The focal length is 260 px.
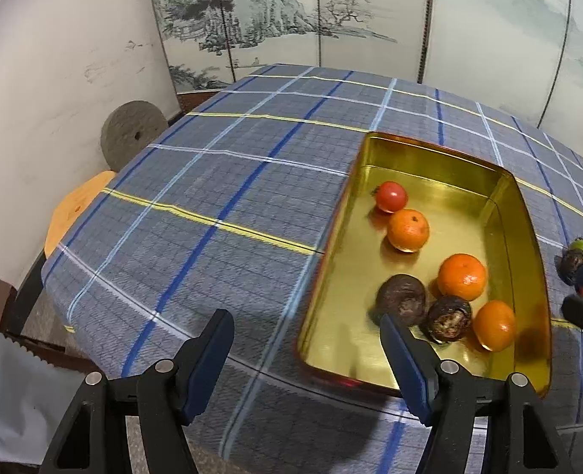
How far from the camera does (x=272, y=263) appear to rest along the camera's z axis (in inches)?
8.60

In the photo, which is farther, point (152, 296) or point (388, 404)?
point (152, 296)

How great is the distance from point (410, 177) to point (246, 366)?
0.25 metres

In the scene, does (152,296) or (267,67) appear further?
(267,67)

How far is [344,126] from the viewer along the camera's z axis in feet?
1.15

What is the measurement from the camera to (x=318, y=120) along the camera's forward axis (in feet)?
1.20

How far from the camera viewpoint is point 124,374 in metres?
0.16

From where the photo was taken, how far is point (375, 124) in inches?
13.89

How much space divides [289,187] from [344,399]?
0.683 feet

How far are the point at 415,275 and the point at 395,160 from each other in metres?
0.13

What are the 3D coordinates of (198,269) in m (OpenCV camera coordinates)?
(-0.083, 0.029, 0.220)

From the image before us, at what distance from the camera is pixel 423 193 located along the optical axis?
254 millimetres

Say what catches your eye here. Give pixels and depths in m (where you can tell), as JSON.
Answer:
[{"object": "orange stool", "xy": [75, 208]}, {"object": "painted screen", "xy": [305, 12]}, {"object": "gold tray", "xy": [530, 255]}, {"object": "red tomato", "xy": [391, 196], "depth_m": 0.221}, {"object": "round grey stone", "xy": [132, 133], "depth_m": 1.229}]

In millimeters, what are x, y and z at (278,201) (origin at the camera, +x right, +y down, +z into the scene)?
(-13, -36, 263)

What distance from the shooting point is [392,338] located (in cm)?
9.5

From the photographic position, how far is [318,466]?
11.8cm

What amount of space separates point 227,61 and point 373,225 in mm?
1377

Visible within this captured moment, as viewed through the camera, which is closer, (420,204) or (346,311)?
(346,311)
